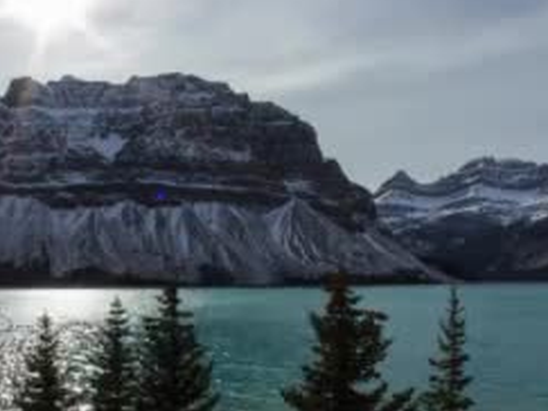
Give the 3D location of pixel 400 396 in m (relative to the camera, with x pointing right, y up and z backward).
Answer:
(4.60, -7.06, -29.35)

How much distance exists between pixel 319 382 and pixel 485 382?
46.4m

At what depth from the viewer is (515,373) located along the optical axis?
7569cm

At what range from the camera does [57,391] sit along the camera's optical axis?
30.9 m

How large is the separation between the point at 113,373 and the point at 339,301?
9.47 m

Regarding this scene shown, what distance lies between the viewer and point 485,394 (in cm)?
6405

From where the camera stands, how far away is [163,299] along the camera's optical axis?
29384mm

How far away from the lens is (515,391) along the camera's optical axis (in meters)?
65.2

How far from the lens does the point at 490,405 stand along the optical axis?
59151 millimetres

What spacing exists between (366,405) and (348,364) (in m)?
1.57

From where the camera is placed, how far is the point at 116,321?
101ft

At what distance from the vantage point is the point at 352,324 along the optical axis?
28438mm

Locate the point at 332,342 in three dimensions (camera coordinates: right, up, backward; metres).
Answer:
(2.03, -4.87, -28.07)

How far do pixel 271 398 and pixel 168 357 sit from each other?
3389cm

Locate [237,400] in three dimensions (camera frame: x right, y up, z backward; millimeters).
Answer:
(-2867, -15145, -60526)

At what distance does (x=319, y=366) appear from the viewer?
28.0 metres
